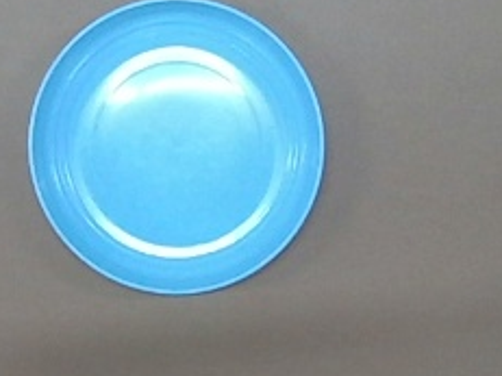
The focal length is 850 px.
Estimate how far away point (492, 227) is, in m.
0.59
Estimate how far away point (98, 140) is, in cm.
58.2
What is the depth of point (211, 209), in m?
0.59
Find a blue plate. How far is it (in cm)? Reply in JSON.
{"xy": [177, 129], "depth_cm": 58.1}
